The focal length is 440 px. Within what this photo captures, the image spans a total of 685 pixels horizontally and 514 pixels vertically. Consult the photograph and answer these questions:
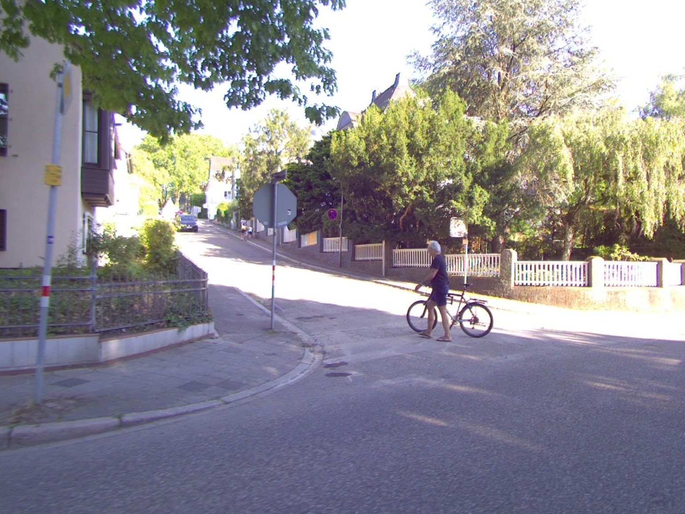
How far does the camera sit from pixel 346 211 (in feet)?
79.6

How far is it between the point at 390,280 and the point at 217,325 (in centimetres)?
1065

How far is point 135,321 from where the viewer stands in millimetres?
6654

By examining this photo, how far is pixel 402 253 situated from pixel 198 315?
13.7 meters

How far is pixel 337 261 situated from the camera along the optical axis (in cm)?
2437

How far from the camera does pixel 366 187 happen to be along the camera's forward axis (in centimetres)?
2209

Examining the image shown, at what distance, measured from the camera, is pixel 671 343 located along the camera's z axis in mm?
8077

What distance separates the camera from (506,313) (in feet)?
38.9

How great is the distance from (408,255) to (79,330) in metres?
16.0

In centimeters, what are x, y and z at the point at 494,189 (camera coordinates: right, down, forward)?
(605, -258, 1738)

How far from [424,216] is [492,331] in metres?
9.77

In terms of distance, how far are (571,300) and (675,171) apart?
6.60 metres

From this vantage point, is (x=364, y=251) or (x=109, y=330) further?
(x=364, y=251)

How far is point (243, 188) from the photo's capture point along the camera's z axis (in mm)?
43877

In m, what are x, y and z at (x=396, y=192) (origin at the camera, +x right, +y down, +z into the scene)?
(2.26, -2.55, 18.22)

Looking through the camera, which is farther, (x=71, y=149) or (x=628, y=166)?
(x=628, y=166)

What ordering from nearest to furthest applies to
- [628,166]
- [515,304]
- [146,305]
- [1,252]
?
[146,305] → [1,252] → [515,304] → [628,166]

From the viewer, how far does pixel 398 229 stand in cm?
2013

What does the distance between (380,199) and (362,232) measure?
1.82m

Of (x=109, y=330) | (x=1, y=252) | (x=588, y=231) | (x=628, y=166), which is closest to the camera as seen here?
(x=109, y=330)

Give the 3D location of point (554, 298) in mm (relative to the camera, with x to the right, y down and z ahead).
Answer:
(7226, 1369, 14854)

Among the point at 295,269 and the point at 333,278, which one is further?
the point at 295,269

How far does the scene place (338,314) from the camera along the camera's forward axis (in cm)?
1058
